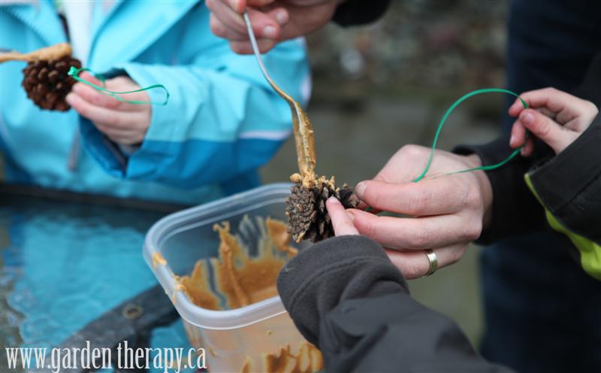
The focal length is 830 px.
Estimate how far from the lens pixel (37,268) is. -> In this image, the depth of pixel (37,268) is roughly 76.5 cm.
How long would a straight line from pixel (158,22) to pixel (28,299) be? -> Straight-line distance, pixel (158,22) to pixel (28,299): 28.2 cm.
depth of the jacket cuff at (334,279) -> From the viewpoint of this photo, the jacket cuff at (334,279) is 56.5 cm away.
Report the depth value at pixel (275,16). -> Pixel (275,16) sits 78.7 cm from the camera.
